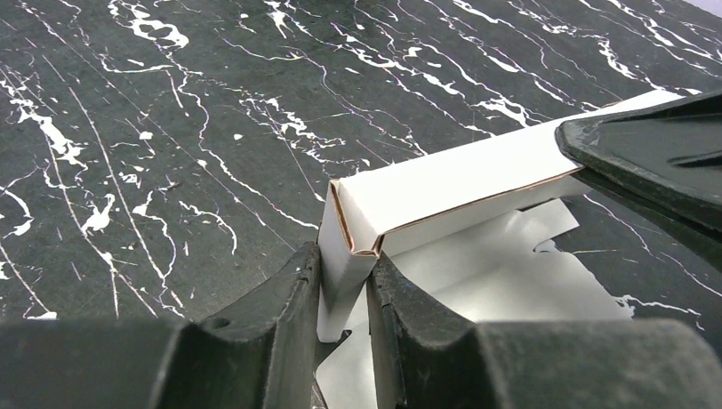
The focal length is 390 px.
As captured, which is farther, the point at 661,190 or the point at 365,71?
the point at 365,71

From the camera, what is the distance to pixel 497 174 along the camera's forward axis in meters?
0.13

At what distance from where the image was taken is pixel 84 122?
0.664 ft

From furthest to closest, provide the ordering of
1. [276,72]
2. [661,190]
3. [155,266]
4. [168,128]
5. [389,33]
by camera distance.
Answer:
1. [389,33]
2. [276,72]
3. [168,128]
4. [155,266]
5. [661,190]

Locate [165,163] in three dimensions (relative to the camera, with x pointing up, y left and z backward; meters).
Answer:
(0.022, 0.103, -0.198)

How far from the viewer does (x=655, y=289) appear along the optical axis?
0.22m

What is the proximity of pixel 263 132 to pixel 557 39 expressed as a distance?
11.81 inches

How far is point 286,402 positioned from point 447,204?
0.07 m

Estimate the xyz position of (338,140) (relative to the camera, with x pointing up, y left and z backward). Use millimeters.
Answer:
(39, 14, -233)

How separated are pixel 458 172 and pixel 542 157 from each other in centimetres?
3.6

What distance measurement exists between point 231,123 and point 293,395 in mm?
186

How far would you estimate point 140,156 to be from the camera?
197 mm

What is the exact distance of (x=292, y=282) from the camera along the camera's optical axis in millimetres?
102

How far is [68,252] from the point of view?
0.16 m

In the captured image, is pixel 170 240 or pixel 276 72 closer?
pixel 170 240

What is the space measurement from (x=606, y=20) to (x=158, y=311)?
489mm

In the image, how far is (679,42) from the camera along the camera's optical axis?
0.42 m

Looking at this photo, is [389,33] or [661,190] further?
[389,33]

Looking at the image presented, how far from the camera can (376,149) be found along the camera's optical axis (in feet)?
0.77

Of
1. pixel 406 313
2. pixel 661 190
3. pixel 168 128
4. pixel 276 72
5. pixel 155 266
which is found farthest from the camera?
pixel 276 72

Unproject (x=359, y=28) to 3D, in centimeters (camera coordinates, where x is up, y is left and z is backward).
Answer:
(14.0, 0.1, -30.8)

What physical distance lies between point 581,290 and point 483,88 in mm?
162

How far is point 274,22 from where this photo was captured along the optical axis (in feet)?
0.95
